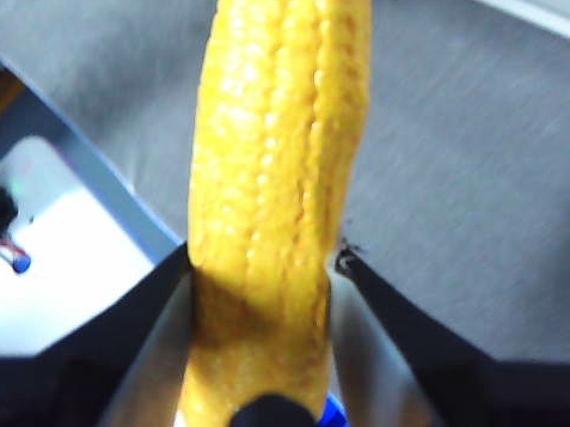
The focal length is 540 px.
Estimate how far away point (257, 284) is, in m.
0.108
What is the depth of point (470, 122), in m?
0.373
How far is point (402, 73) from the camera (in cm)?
40.4
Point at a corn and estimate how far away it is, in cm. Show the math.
Position in the image: (279, 107)
Edges: (193, 153), (350, 169)
Apparent span = sqrt((350 - 193)**2 + (169 - 153)**2) = 158 px
Real span ~ 3.2 cm
Distance = focal length * real span / apparent span = 540 * 3.2 / 158 = 10.9 cm
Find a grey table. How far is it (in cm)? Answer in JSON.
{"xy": [495, 201], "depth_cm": 34.9}
